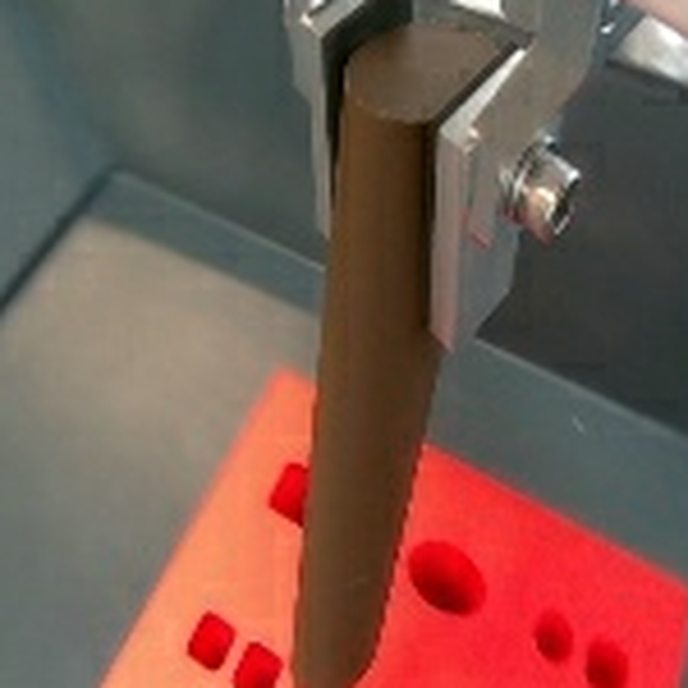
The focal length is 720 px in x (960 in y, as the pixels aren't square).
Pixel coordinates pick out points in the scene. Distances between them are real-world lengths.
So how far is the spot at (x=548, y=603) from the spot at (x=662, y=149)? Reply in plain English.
About 188 millimeters.

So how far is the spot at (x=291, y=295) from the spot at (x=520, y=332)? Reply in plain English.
About 155 millimeters.

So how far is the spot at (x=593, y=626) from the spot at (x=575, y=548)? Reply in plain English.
About 31 millimeters.

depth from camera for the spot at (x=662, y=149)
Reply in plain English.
Roughly 372 millimeters.

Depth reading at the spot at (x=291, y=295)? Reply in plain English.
I'd say 493 millimeters.

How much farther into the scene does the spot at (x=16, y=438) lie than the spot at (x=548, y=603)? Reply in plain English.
My estimate is 116 millimeters.

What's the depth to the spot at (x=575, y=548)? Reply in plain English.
I'd say 341 millimeters.

